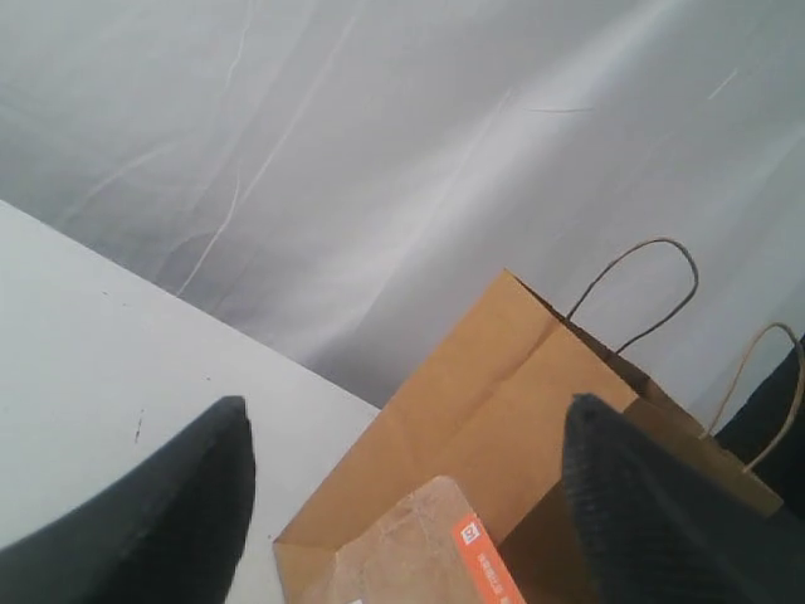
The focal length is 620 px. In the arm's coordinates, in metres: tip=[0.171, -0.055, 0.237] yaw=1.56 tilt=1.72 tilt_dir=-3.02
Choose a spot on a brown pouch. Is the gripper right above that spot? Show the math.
Brown pouch: at (415, 554)
Going straight down, the gripper lands: below the image
Error right in the image: about 0.088 m
Error up in the image: about 0.162 m
Image right, in the arm's axes = (cos(yaw), sin(yaw)) = (cos(1.56), sin(1.56)) = (0.011, 1.000)
Image up, in the arm's axes = (-sin(yaw), cos(yaw)) = (-1.000, 0.011)
Move = error right * image right + error up * image up = 0.088 * (0.011, 1.000) + 0.162 * (-1.000, 0.011) = (-0.161, 0.090) m
Goal = tip + move = (0.171, -0.055) + (-0.161, 0.090) = (0.010, 0.035) m
Distance to move = sqrt((-0.161)^2 + 0.090^2) = 0.184 m
Lined up (within 0.02 m)? 0.184 >= 0.02, so no
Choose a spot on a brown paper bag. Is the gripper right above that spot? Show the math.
Brown paper bag: at (503, 391)
Going straight down, the gripper lands: below the image
Error right in the image: about 0.094 m
Error up in the image: about 0.238 m
Image right, in the arm's axes = (cos(yaw), sin(yaw)) = (cos(1.56), sin(1.56)) = (0.011, 1.000)
Image up, in the arm's axes = (-sin(yaw), cos(yaw)) = (-1.000, 0.011)
Move = error right * image right + error up * image up = 0.094 * (0.011, 1.000) + 0.238 * (-1.000, 0.011) = (-0.237, 0.097) m
Goal = tip + move = (0.171, -0.055) + (-0.237, 0.097) = (-0.066, 0.042) m
Distance to move = sqrt((-0.237)^2 + 0.097^2) = 0.256 m
Lined up (within 0.02 m)? 0.256 >= 0.02, so no
